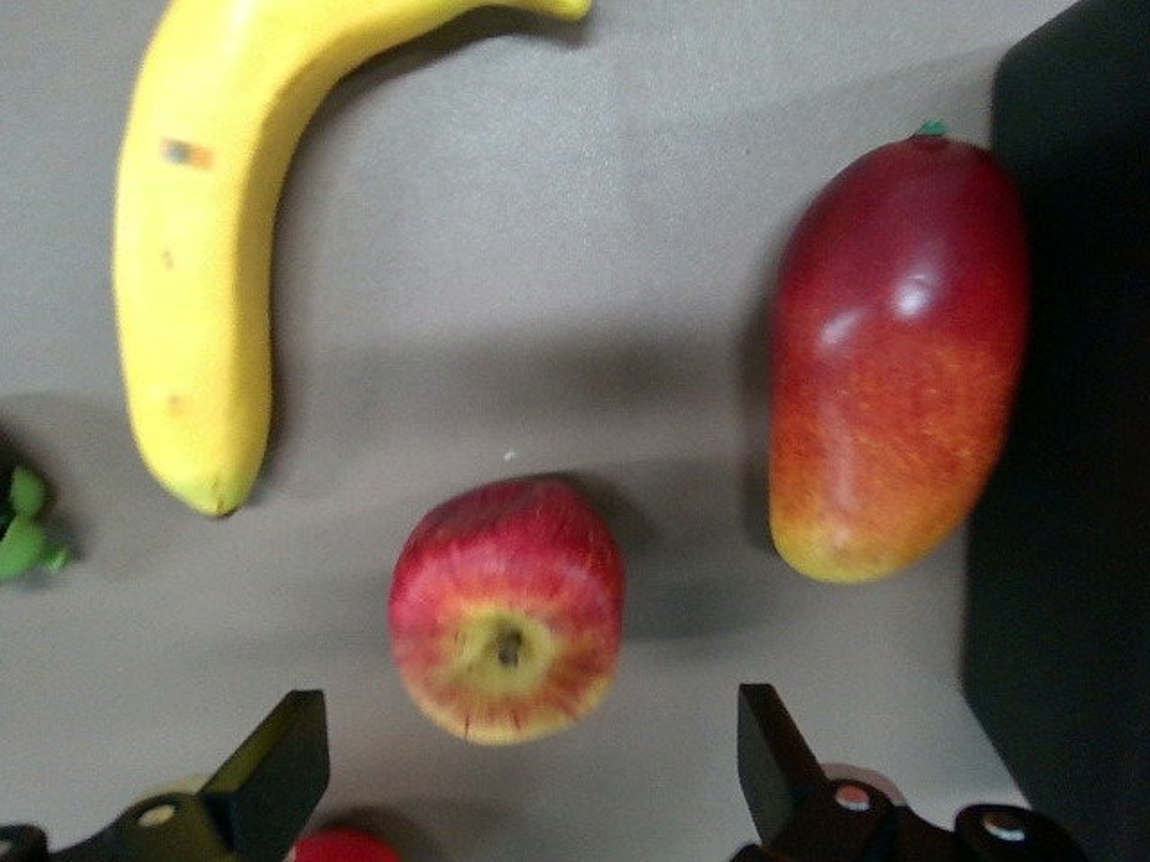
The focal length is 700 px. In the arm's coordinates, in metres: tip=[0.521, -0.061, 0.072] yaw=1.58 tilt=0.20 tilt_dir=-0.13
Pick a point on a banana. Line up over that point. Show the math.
Banana: at (238, 72)
Spot straight below the gripper: (542, 661)
Offset right in the picture ≈ -0.071 m
Offset up in the picture ≈ 0.146 m
Picture right, in the arm's axes = (cos(yaw), sin(yaw)) = (cos(1.58), sin(1.58)) = (-0.009, 1.000)
Picture up, in the arm's axes = (-sin(yaw), cos(yaw)) = (-1.000, -0.009)
Move = offset right × picture right + offset up × picture up = -0.071 × (-0.009, 1.000) + 0.146 × (-1.000, -0.009) = (-0.145, -0.072) m
Target = tip + move = (0.521, -0.061) + (-0.145, -0.072) = (0.376, -0.133) m
Distance to move = √((-0.145)² + (-0.072)²) = 0.162 m
Lined up to begin with (within 0.02 m)? 0.162 ≥ 0.02, so no
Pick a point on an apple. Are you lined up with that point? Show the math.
Apple: at (505, 602)
Spot straight below the gripper: (542, 661)
Offset right in the picture ≈ -0.009 m
Offset up in the picture ≈ 0.017 m
Picture right, in the arm's axes = (cos(yaw), sin(yaw)) = (cos(1.58), sin(1.58)) = (-0.009, 1.000)
Picture up, in the arm's axes = (-sin(yaw), cos(yaw)) = (-1.000, -0.009)
Move = offset right × picture right + offset up × picture up = -0.009 × (-0.009, 1.000) + 0.017 × (-1.000, -0.009) = (-0.017, -0.009) m
Target = tip + move = (0.521, -0.061) + (-0.017, -0.009) = (0.504, -0.070) m
Distance to move = √((-0.017)² + (-0.009)²) = 0.019 m
Lined up (within 0.02 m)? 0.019 < 0.02, so yes
